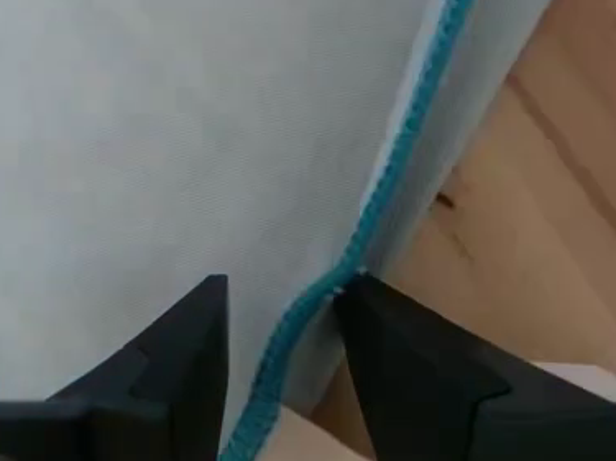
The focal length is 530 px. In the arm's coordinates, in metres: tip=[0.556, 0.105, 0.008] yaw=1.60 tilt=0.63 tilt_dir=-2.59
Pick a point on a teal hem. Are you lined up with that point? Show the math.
Teal hem: pixel (360, 232)
Going straight down, the gripper lands at: (287, 297)
Error right in the image ≈ 0.015 m
Error up in the image ≈ 0.014 m
Image right, in the arm's axes = (cos(yaw), sin(yaw)) = (cos(1.60), sin(1.60)) = (-0.029, 1.000)
Image up, in the arm's axes = (-sin(yaw), cos(yaw)) = (-1.000, -0.029)
Move = error right * image right + error up * image up = 0.015 * (-0.029, 1.000) + 0.014 * (-1.000, -0.029) = (-0.014, 0.015) m
New position = tip + move = (0.556, 0.105) + (-0.014, 0.015) = (0.542, 0.120) m
Length of the move = sqrt((-0.014)^2 + 0.015^2) = 0.021 m
Lined up (within 0.02 m)? 0.021 >= 0.02, so no
